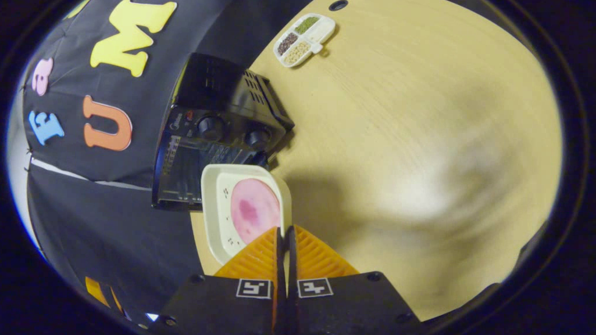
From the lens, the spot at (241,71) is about 13.0 inches away.
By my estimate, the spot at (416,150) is 7.1 inches from the camera.
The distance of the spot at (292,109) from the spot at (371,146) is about 6.9 inches.
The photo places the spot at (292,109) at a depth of 13.0 inches.
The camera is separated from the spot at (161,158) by 9.6 inches.
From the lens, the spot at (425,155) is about 6.8 inches away.
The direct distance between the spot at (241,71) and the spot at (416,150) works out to 14.3 inches.
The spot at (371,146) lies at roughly 8.7 inches from the camera.
